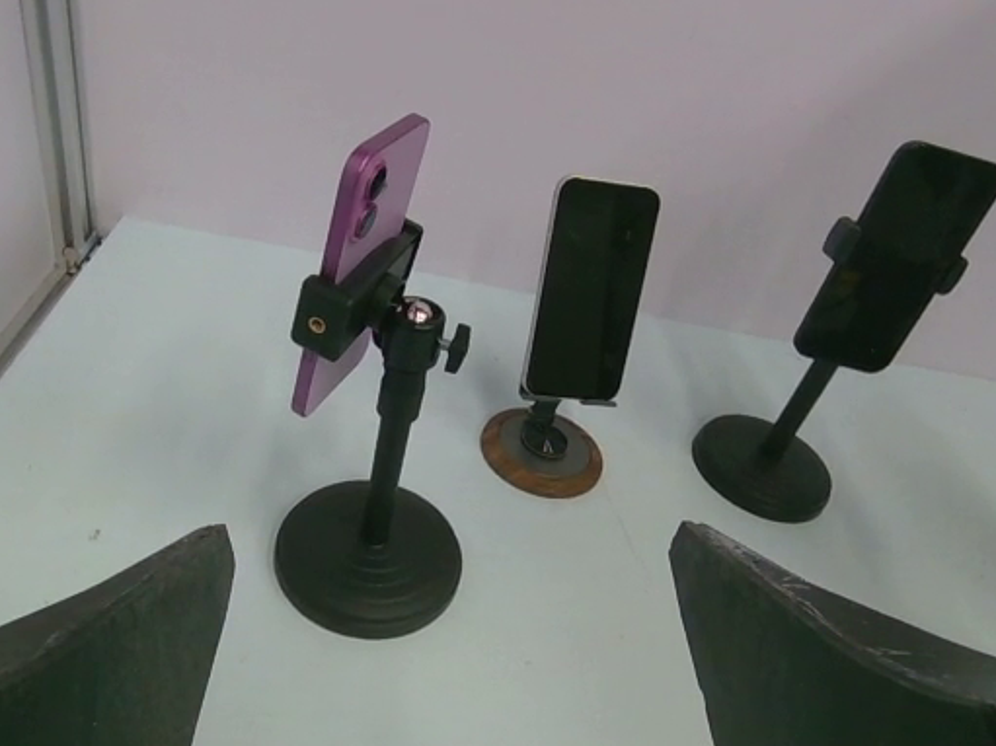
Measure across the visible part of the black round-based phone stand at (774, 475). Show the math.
Real size ≈ 10.8 cm
Edge pixels: (700, 433), (825, 504)
Apparent size = √((825 - 700)² + (504 - 433)²) = 144 px
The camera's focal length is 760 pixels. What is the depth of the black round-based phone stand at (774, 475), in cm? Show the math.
Distance = focal length × real size / apparent size = 760 × 10.8 / 144 = 57.0 cm
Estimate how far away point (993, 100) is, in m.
0.639
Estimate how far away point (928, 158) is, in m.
0.445
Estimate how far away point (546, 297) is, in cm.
49.5
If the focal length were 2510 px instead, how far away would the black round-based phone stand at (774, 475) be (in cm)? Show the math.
Distance = focal length × real size / apparent size = 2510 × 10.8 / 144 = 188.2 cm
